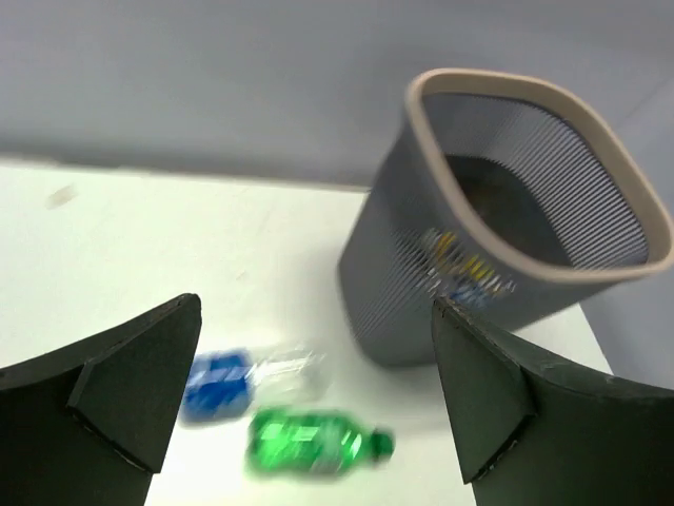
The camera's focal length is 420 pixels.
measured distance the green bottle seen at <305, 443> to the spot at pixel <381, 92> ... 466 mm.
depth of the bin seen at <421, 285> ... 387 mm.
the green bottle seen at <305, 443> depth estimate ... 427 mm.
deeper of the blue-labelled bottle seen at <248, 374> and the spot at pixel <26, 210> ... The spot at pixel <26, 210>.
